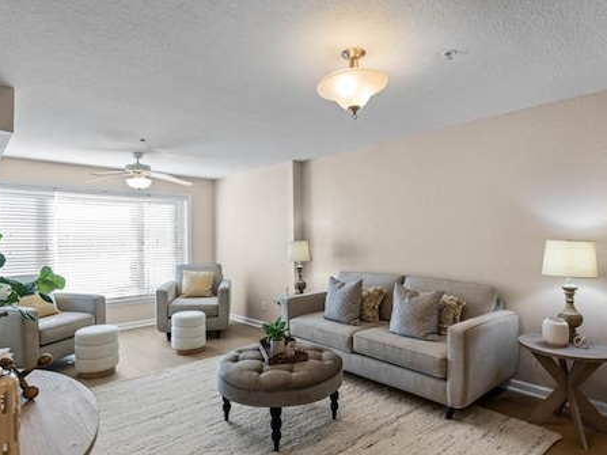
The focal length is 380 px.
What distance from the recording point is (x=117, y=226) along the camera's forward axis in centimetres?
560

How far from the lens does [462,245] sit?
3480 mm

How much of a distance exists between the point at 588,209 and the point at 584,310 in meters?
0.75

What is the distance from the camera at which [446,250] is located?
360 centimetres

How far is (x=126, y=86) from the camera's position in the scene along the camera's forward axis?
2.64 metres

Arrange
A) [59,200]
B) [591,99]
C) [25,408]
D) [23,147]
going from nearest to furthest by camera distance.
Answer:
[25,408], [591,99], [23,147], [59,200]

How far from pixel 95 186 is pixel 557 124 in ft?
17.8

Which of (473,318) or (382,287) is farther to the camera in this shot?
(382,287)

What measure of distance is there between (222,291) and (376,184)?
239 centimetres

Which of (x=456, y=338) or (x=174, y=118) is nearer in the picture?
(x=456, y=338)

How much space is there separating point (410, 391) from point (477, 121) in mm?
2397

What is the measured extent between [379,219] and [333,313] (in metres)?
1.18

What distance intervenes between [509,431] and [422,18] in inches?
101

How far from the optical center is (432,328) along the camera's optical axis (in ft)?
9.95

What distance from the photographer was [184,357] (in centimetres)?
413

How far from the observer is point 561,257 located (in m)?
2.52

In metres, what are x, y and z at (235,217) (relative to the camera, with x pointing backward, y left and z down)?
(-6.09, 1.07, -0.14)

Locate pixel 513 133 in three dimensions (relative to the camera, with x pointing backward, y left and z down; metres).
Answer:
(-3.17, -1.78, -0.79)

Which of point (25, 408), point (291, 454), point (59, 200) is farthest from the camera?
point (59, 200)

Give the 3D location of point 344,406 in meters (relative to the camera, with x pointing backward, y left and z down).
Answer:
(-2.86, -0.31, 1.37)

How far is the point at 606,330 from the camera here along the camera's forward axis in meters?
2.66

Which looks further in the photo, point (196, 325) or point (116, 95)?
point (196, 325)

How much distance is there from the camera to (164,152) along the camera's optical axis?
4.54m
